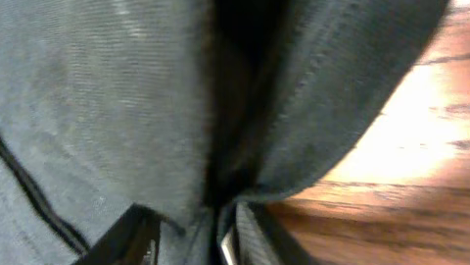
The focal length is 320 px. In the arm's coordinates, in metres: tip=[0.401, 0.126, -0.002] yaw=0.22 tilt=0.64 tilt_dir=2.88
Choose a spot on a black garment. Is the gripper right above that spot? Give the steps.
Black garment: pixel (149, 65)
Going straight down, the gripper lands at: (197, 209)
Error right in the image ≈ -0.004 m
Error up in the image ≈ 0.044 m
Image right, in the arm's axes = (cos(yaw), sin(yaw)) = (cos(0.22), sin(0.22)) = (0.976, 0.218)
Image up, in the arm's axes = (-sin(yaw), cos(yaw)) = (-0.218, 0.976)
Move = error right × image right + error up × image up = -0.004 × (0.976, 0.218) + 0.044 × (-0.218, 0.976) = (-0.013, 0.042) m
Goal = tip + move = (0.401, 0.126) + (-0.013, 0.042) = (0.388, 0.168) m
Distance to move = √((-0.013)² + 0.042²) = 0.044 m
Lined up (within 0.02 m)? 0.044 ≥ 0.02, so no
